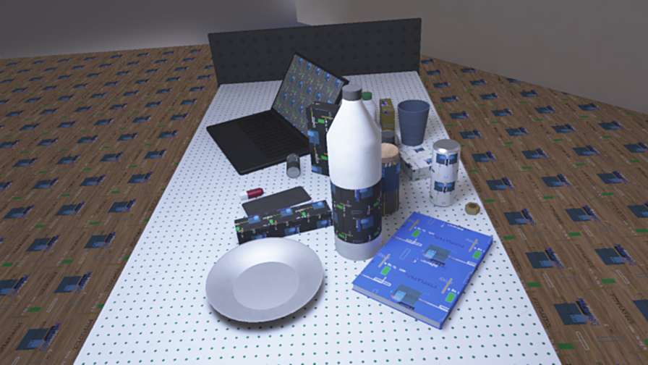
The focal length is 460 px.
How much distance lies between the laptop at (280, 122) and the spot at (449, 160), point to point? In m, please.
0.586
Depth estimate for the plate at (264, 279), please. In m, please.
0.802
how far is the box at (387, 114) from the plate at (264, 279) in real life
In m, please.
0.588
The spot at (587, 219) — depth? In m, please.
2.191
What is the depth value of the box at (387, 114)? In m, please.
1.195
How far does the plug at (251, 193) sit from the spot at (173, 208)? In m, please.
0.175
